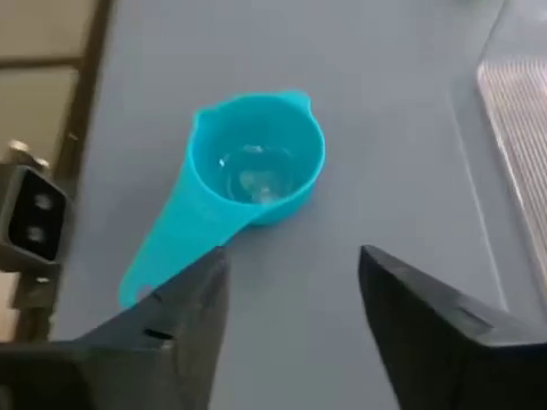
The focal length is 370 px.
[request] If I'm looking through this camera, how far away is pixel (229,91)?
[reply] 26.6 centimetres.
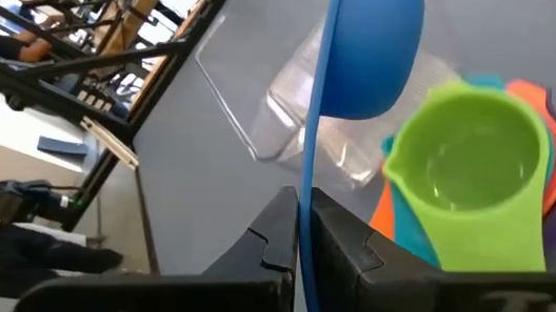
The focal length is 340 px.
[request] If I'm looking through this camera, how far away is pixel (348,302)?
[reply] 6.5 centimetres.
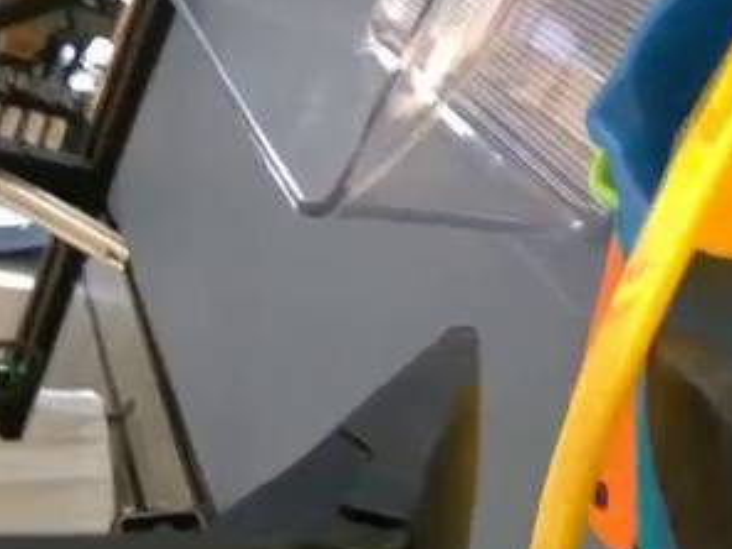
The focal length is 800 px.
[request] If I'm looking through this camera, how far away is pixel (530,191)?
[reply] 29.4 centimetres.
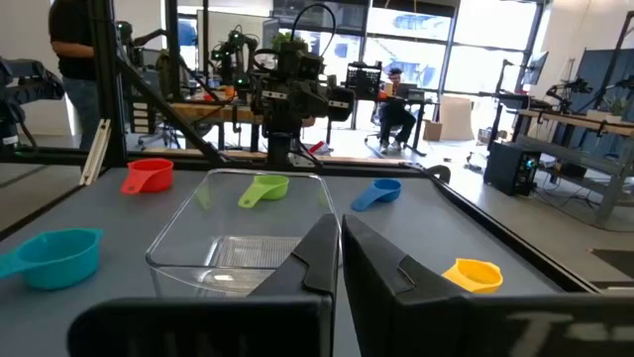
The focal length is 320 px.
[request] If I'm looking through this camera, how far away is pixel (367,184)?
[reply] 76.4 centimetres.
